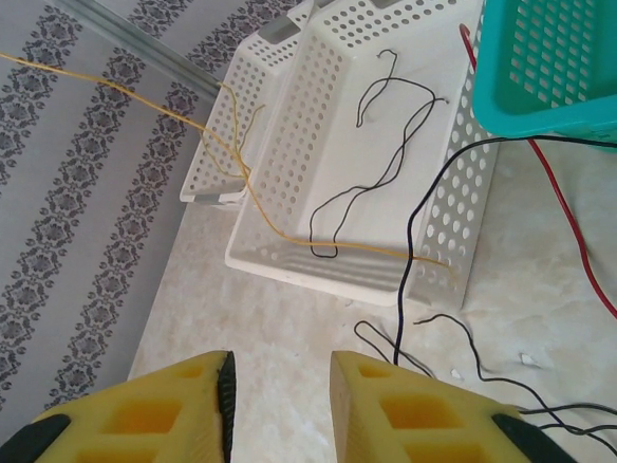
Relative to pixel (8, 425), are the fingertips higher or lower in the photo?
higher
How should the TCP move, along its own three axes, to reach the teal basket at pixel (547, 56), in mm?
181 to the right, then 47 up, then 226 forward
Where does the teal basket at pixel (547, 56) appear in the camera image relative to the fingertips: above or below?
above
